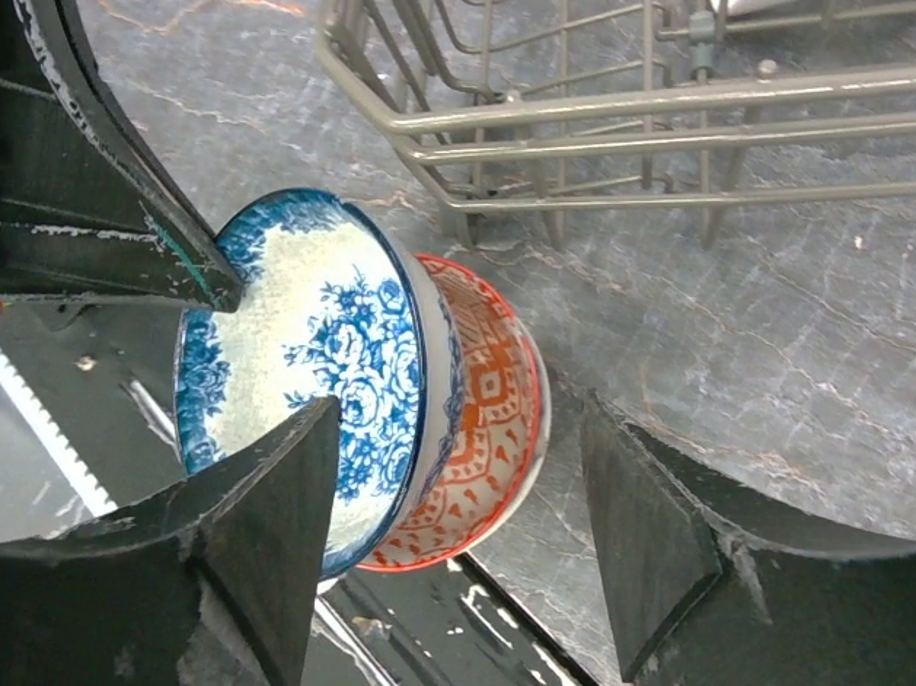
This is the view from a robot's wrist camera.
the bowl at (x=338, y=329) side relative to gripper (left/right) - Left.
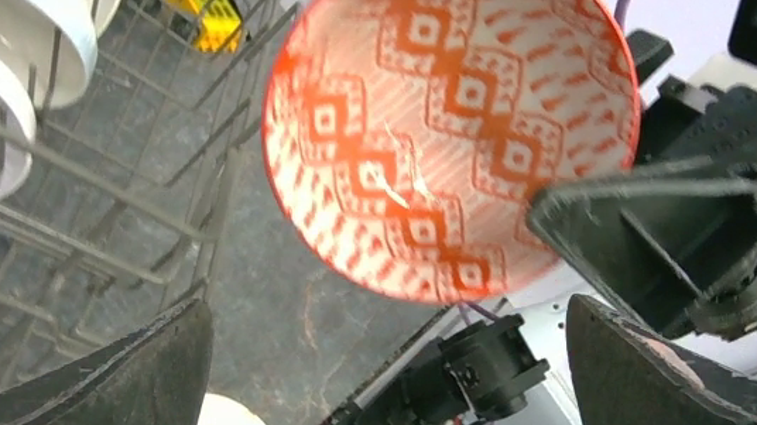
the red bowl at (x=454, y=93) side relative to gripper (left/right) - Right.
